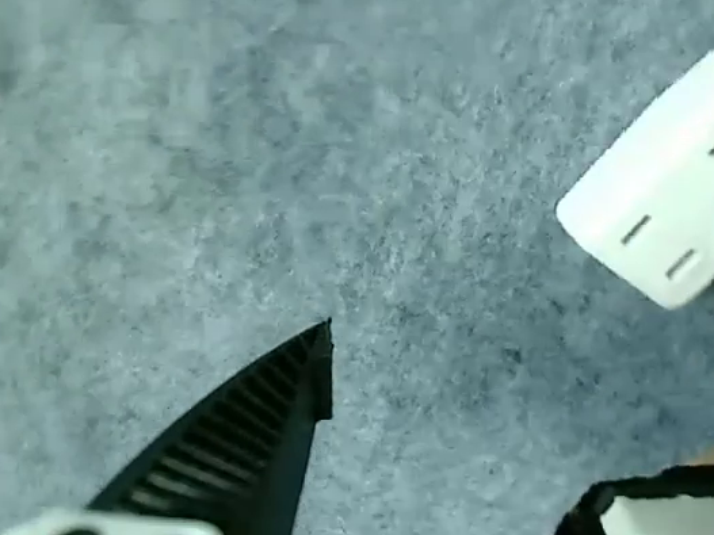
Input: What depth does the camera see the block located at [690, 188] at, in m?
Output: about 0.113 m
Input: how far away is the point at [613, 137] from the camera in this shot
Answer in m.
Output: about 0.129 m
Input: How far away does the point at [317, 247] sit from the point where this was shot, in m?
Output: about 0.145 m
Input: Find the depth of the point at [115, 244]. Answer in m.
Output: about 0.151 m
Input: What's the depth of the point at [247, 435] in this frame, in m?
Output: about 0.098 m
Input: So how far away from us is the point at [454, 35] in this picture, in m?
Output: about 0.126 m
Input: Is the point at [236, 132] or is the point at [191, 463] the farther one from the camera?
Output: the point at [236, 132]
